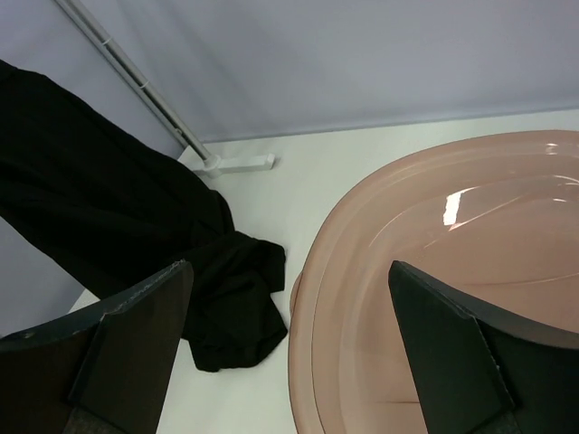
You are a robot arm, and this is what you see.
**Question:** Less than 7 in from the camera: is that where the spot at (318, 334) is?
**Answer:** nope

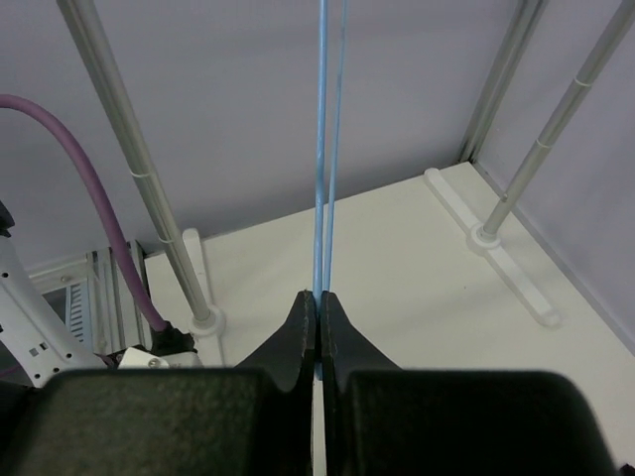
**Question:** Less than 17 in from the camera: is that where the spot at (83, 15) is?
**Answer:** yep

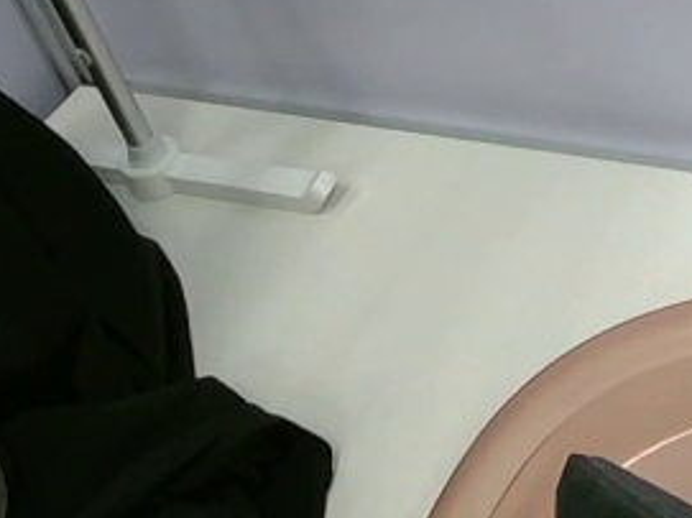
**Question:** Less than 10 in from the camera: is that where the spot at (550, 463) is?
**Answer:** nope

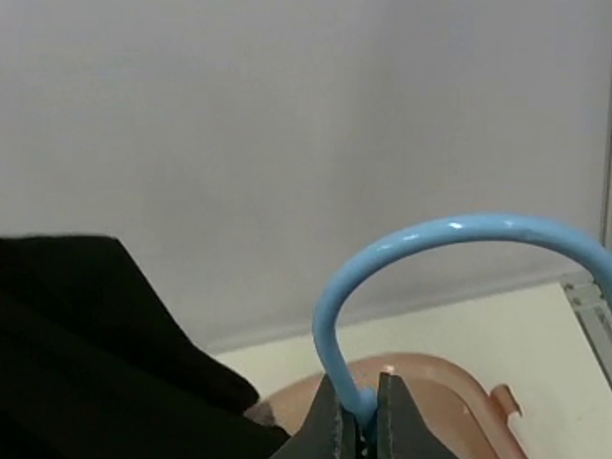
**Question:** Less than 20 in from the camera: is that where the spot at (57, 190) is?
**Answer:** nope

